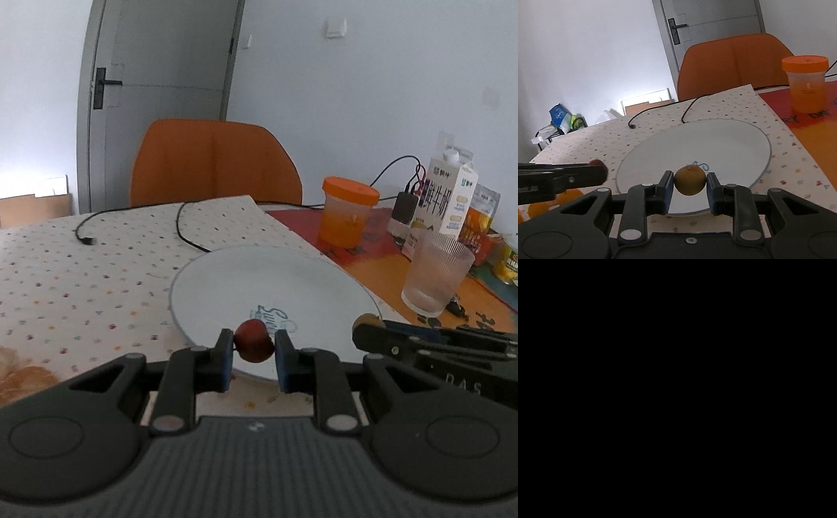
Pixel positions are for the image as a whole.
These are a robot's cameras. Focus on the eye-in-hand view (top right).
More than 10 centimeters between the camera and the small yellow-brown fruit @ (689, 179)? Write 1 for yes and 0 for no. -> 1
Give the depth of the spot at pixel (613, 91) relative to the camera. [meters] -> 1.85 meters
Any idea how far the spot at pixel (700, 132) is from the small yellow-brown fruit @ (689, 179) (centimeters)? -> 22 centimeters
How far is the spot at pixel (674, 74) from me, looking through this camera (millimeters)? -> 1729 millimeters
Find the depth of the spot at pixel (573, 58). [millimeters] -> 1744 millimeters
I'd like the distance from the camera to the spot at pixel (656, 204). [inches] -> 4 inches
